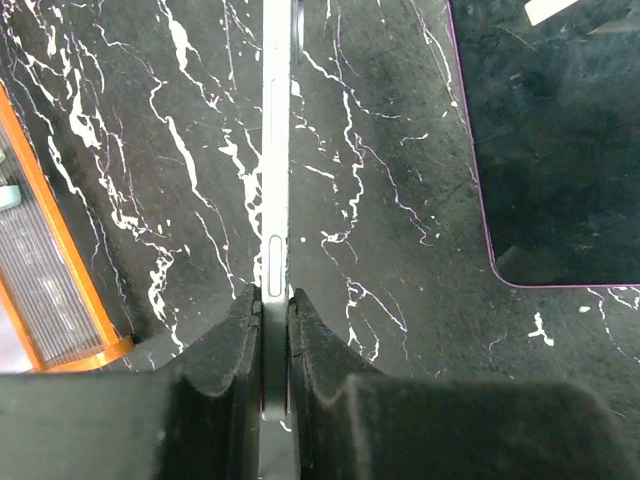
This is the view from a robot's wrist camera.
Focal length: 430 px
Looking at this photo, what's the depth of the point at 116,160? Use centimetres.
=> Approx. 31.0 cm
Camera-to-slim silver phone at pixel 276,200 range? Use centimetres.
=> Approx. 11.5 cm
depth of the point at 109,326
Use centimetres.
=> Approx. 34.6 cm
